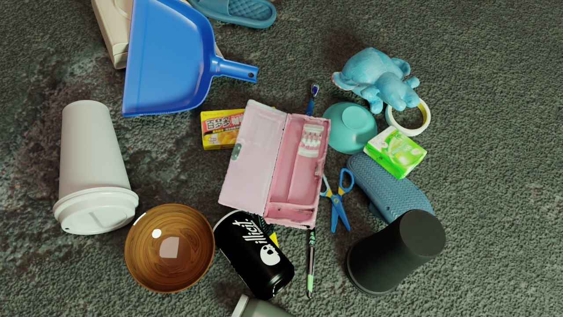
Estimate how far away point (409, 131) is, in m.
0.855
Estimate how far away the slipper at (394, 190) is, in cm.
77.9
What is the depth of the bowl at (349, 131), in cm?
82.9
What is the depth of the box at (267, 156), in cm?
75.1
